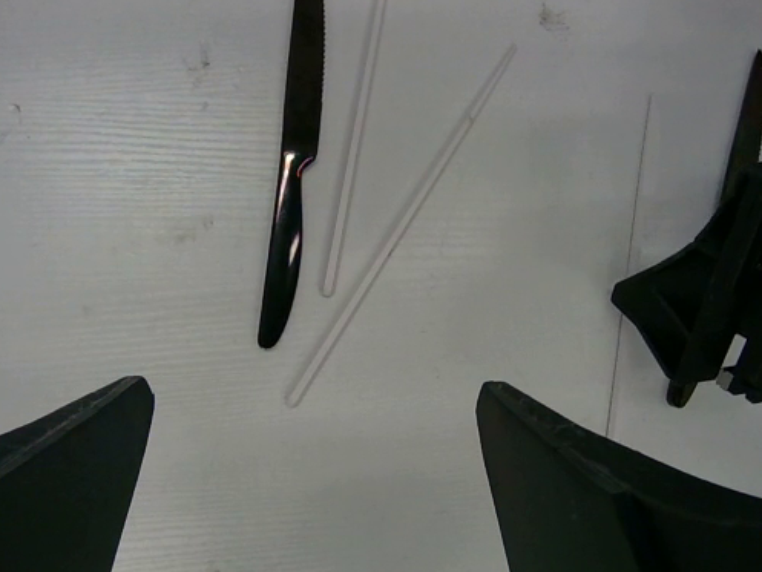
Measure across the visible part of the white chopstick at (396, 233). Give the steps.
True span ≈ 23.3 cm
Edge pixels: (289, 406), (513, 45)
Span in pixels = √((513 - 289)² + (406 - 45)²) = 425 px
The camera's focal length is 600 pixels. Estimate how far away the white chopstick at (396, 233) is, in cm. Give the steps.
Depth = focal length × true span / span in pixels = 600 × 23.3 / 425 = 32.9 cm
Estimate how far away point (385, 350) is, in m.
0.33
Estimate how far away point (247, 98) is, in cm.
30.9
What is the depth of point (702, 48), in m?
0.35
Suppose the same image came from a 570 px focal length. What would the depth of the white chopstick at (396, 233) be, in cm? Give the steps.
Depth = focal length × true span / span in pixels = 570 × 23.3 / 425 = 31.2 cm
